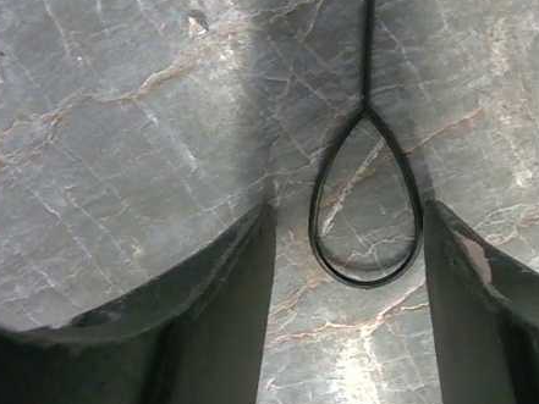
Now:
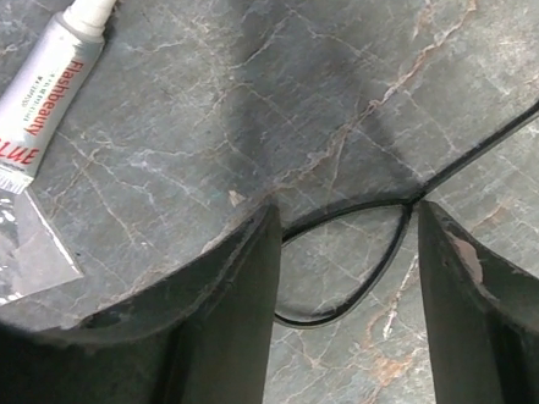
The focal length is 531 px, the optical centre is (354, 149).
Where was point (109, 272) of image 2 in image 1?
[33, 84]
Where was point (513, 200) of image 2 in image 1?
[496, 105]
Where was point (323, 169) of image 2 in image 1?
[299, 16]
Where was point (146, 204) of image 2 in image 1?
[91, 11]
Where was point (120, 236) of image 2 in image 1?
[54, 43]
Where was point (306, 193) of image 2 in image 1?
[274, 41]
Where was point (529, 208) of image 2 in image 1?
[511, 118]
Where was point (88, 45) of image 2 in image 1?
out of view
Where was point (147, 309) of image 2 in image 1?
on the gripper
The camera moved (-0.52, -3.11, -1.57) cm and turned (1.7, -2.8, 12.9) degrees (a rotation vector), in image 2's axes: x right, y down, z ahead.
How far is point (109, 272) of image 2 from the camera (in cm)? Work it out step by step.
Same point in image 1: (33, 84)
Lens distortion: small
Corrected for the turn = (33, 84) rotated by (-1.7, 2.8, -12.9) degrees = (63, 170)
Shift in y = 170 − 272 = -102 px
Pixels from centre = 170 − 149 = 21 px
Depth = (focal length × move down − pixels from centre × move ahead) / shift = (531 × (-3.11) − 21 × (-1.57)) / (-102) = (-1651.41 − (-32.97)) / (-102) = -1618.44 / (-102) = 15.9 cm
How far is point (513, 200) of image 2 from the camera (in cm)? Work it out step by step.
Same point in image 1: (496, 105)
Lens distortion: small
Corrected for the turn = (496, 105) rotated by (-1.7, 2.8, -12.9) degrees = (512, 86)
Shift in y = 86 − 200 = -114 px
Pixels from centre = 86 − 149 = -63 px
Depth = (focal length × move down − pixels from centre × move ahead) / shift = (531 × (-3.11) − (-63) × (-1.57)) / (-114) = (-1651.41 − 98.91) / (-114) = -1750.32 / (-114) = 15.4 cm
